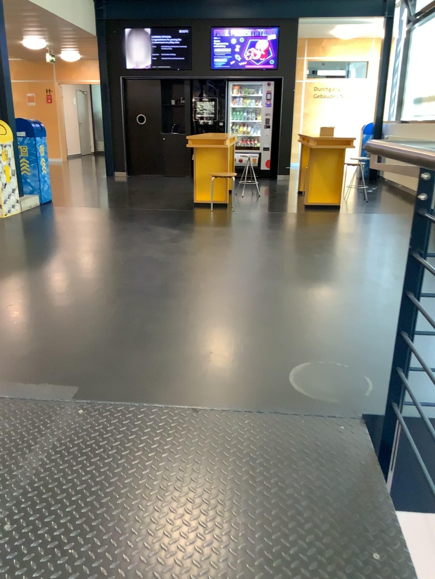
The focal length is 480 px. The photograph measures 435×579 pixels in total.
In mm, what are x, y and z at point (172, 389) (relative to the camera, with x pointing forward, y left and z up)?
(1997, 184, -439)

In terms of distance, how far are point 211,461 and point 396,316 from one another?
0.78 meters

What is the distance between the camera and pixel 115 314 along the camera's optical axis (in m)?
2.76

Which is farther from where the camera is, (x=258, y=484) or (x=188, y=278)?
(x=188, y=278)

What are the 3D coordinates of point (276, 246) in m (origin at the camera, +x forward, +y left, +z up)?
(4.28, -0.53, 0.33)

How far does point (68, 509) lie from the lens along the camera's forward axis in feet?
4.48

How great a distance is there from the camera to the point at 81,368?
7.06ft

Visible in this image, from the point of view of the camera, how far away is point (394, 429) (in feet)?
5.50

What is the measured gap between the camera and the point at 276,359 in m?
2.26

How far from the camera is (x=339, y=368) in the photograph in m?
2.18

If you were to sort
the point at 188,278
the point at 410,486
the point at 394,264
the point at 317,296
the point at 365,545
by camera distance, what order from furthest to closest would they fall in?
the point at 394,264, the point at 188,278, the point at 317,296, the point at 410,486, the point at 365,545

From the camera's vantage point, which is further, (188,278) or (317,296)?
(188,278)

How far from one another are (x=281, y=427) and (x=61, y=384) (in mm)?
930

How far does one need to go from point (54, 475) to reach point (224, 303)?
1633 mm

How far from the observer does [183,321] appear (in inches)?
106

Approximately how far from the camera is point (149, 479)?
148 centimetres

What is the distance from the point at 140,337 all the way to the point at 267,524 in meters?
1.33

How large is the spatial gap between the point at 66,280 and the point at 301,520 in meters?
2.48

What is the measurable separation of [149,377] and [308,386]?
678 mm

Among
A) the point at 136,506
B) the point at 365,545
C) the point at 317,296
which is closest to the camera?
the point at 365,545

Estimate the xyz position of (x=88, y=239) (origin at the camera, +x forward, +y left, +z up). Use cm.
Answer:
(447, 119, 40)

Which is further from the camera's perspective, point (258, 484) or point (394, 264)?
point (394, 264)

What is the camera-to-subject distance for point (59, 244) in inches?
170
